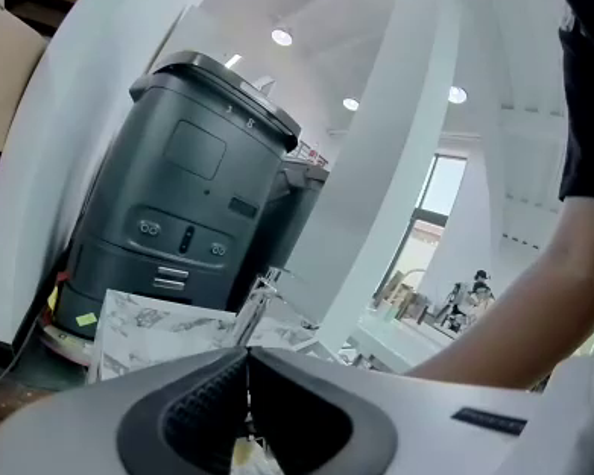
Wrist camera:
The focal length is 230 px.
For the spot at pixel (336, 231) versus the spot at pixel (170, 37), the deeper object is the spot at pixel (170, 37).
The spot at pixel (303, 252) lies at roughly 77.1 cm from the camera.
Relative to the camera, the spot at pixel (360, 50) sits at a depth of 409.7 cm.
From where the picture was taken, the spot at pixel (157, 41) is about 92.1 cm away.
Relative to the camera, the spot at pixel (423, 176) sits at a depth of 73.0 cm.
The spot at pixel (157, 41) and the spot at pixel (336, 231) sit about 145.4 cm from each other.
